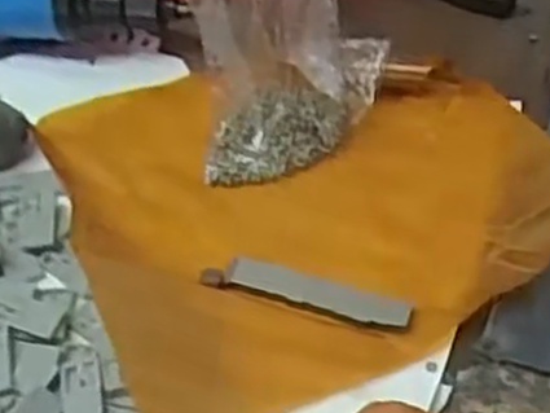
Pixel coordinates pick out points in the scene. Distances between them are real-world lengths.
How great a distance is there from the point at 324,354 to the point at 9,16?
9.18 inches

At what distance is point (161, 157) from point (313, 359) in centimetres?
12.8

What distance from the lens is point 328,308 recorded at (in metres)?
0.371

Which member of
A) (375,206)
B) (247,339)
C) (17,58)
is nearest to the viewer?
(247,339)

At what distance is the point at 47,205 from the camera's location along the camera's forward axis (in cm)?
41.4

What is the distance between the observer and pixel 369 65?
1.456 feet

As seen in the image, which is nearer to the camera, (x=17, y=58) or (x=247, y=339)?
(x=247, y=339)

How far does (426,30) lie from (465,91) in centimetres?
7.0

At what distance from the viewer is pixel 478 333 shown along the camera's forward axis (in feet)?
1.195

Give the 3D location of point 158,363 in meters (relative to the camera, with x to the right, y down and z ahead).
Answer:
(-0.041, 0.055, 0.354)

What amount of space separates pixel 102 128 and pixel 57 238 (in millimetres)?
67

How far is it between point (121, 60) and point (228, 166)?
3.78 inches

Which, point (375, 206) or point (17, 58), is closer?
point (375, 206)

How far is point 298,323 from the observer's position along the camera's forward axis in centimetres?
37.3

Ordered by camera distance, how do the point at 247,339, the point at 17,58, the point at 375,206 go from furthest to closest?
the point at 17,58 > the point at 375,206 > the point at 247,339

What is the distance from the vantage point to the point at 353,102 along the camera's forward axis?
44.2 cm

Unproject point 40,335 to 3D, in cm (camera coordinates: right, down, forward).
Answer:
(-8.6, 4.8, 37.3)

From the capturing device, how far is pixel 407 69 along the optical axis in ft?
1.457

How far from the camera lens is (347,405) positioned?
0.344 meters

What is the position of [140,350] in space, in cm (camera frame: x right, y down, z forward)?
(-4.8, 5.1, 35.7)

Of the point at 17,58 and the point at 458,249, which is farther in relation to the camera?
the point at 17,58

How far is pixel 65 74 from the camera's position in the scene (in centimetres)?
48.9

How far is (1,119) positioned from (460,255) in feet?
0.650
